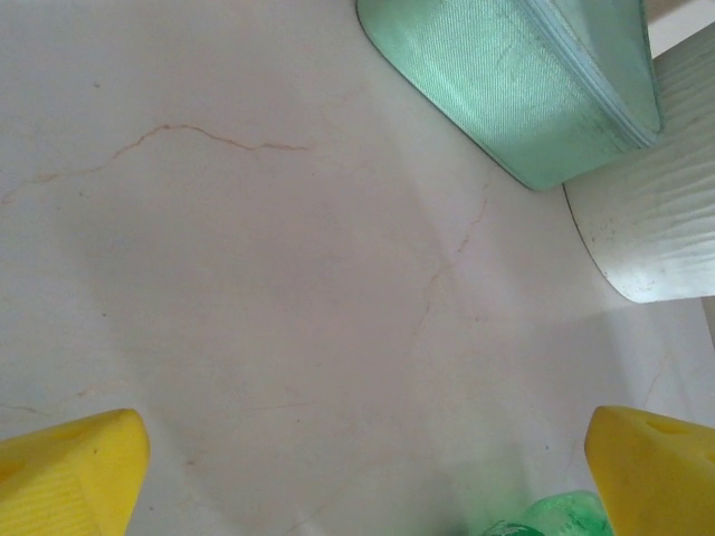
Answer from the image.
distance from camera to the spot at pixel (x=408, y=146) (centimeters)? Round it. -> Approximately 27cm.
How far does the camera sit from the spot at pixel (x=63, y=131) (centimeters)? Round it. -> It's about 15cm away.
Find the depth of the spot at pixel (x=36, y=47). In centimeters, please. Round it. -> Roughly 15cm from the viewpoint.
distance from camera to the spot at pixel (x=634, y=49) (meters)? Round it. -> Depth: 0.33m.
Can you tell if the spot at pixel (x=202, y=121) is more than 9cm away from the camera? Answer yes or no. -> Yes
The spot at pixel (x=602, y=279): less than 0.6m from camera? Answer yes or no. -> Yes
